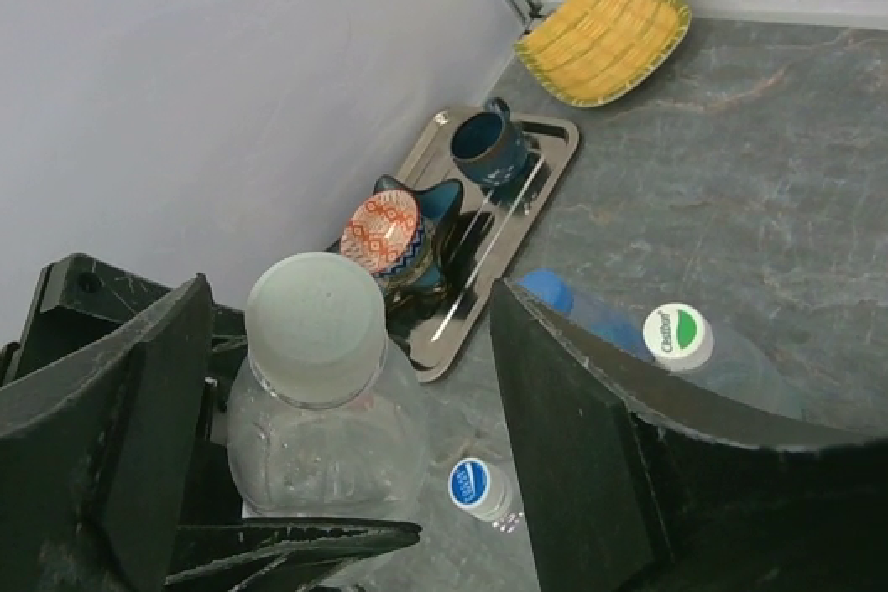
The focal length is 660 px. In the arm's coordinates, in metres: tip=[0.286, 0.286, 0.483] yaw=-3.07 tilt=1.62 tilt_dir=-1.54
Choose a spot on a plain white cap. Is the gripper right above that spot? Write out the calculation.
Plain white cap: at (316, 309)
Where the gripper would land: (356, 297)
Offset right in the picture ≈ -0.008 m
Offset up in the picture ≈ -0.002 m
Picture right, in the arm's axes = (cos(yaw), sin(yaw)) = (cos(-3.07), sin(-3.07)) = (-0.997, -0.072)
Picture up, in the arm's axes = (-sin(yaw), cos(yaw)) = (0.072, -0.997)
Move = offset right · picture right + offset up · picture up = -0.008 · (-0.997, -0.072) + (-0.002) · (0.072, -0.997) = (0.008, 0.003) m
Goal = tip + move = (0.286, 0.286) + (0.008, 0.003) = (0.294, 0.289) m
Length of the move = √(0.008² + 0.003²) = 0.009 m
Lined up (within 0.02 m)? 0.009 < 0.02, so yes
